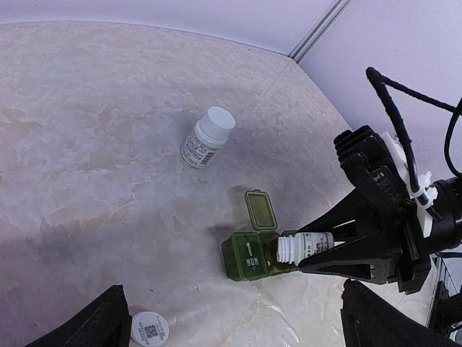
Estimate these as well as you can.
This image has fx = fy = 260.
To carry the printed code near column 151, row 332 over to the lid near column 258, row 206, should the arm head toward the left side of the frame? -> no
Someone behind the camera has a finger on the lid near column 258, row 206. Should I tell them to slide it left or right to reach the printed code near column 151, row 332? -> left
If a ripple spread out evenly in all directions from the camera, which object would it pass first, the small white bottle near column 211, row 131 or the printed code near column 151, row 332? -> the printed code
